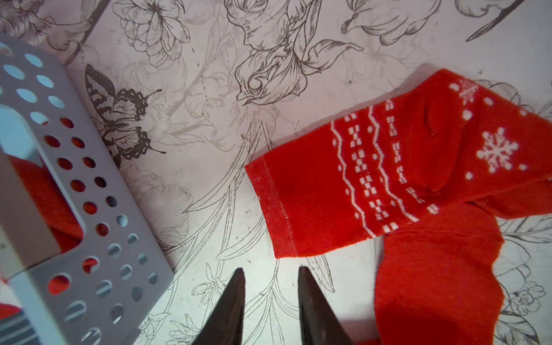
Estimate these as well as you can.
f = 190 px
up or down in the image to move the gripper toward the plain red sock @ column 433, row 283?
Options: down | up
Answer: down
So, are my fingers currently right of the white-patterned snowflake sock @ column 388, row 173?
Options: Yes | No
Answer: No
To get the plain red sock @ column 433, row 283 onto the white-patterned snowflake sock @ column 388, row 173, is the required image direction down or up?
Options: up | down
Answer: up
